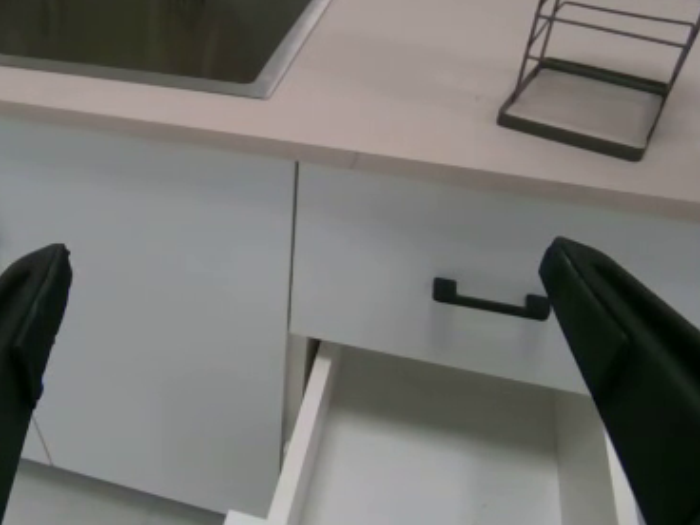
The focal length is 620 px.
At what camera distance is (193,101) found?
0.545 meters

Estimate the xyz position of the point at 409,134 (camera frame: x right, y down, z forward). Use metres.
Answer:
(0.047, -0.103, 0.529)

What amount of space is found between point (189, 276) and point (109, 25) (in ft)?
1.647

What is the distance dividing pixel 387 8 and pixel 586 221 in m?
0.402

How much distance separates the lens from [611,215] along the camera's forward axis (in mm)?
517

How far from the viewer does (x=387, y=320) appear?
0.619 m

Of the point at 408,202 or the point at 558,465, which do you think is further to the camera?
the point at 558,465

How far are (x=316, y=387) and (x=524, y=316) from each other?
21.9cm

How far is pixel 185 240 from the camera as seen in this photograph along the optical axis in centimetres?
59.7

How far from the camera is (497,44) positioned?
0.705m

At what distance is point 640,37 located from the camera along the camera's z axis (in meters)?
0.750

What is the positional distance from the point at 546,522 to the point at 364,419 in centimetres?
23.0

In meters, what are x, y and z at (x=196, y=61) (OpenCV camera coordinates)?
(-0.225, -0.292, 0.914)

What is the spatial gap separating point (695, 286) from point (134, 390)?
602 mm

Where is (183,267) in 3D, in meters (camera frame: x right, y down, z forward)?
(-0.168, 0.005, 0.618)

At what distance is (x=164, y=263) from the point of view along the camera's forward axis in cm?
61.8

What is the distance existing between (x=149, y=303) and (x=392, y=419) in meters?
0.335

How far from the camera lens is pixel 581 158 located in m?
0.521

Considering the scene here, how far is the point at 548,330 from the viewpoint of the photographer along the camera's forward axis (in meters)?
0.594

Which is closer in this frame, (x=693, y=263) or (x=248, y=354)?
(x=693, y=263)

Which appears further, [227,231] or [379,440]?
[379,440]
